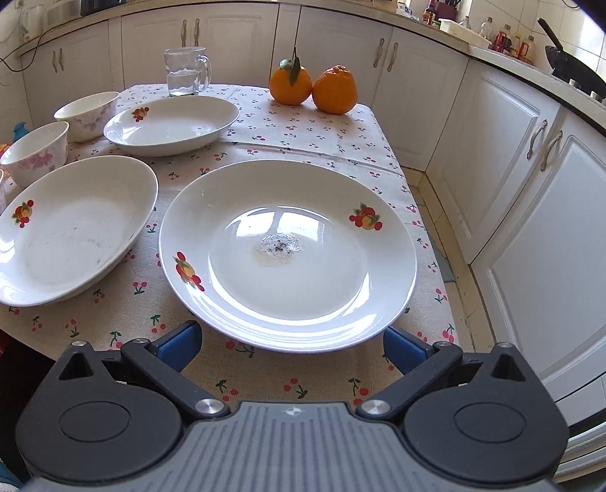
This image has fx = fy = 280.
Which of the point at [244, 45] and the table at [303, 125] is at the front, depth-wise? Answer: table at [303, 125]
The table at [303, 125] to the point at [311, 174], how far in centimetres? Number only. Answer: 19.7
Quick one: the point at [123, 287] nearer the lens than the point at [311, 174]? (Y/N) Answer: Y
Give me the range from the camera to the point at [213, 377]. [centimetres] Number only. Answer: 14.6
Is the point at [466, 337] in front of the point at [160, 306], as seen from the camera? (Y/N) Answer: N
